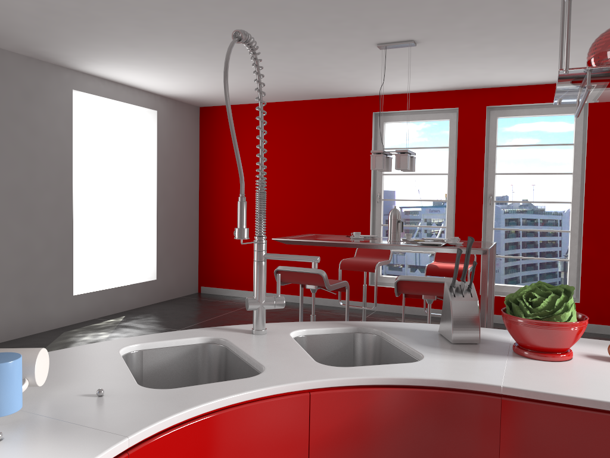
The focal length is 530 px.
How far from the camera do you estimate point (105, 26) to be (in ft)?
13.1

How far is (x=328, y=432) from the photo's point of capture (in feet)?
4.18

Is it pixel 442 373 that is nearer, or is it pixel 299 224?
pixel 442 373

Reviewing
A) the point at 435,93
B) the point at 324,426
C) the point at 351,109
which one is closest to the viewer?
the point at 324,426

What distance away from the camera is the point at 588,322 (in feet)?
18.1

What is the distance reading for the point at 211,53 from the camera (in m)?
4.66

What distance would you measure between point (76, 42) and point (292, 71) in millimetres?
1969

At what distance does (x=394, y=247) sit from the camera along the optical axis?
4.00 meters

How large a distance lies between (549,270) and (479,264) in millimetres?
734

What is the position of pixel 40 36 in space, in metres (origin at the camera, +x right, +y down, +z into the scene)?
(-2.14, -1.55, 4.27)

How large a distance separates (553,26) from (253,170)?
163 inches

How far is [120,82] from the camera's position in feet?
19.4

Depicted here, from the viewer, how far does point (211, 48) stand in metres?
4.52

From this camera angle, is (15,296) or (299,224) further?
(299,224)

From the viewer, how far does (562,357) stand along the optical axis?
145 centimetres

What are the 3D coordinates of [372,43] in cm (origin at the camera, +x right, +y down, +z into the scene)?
(54, -151, 428)

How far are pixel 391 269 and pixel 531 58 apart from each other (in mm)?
2870

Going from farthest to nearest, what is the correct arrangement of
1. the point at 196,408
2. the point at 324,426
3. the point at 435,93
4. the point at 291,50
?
the point at 435,93 > the point at 291,50 > the point at 324,426 > the point at 196,408

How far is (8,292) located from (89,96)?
7.31 feet

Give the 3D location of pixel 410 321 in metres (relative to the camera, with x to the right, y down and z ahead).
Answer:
(1.17, 1.03, 5.90)

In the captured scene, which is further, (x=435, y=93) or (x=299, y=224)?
(x=299, y=224)

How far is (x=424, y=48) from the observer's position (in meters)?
4.39

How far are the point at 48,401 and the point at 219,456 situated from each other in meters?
0.38
